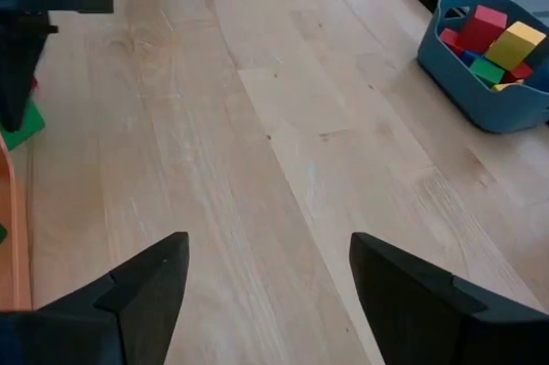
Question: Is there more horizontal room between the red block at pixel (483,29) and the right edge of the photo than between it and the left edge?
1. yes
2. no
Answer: 2

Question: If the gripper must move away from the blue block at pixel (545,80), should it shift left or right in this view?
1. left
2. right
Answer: 1

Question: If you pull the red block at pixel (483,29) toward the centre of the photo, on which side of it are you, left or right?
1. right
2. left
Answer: 2

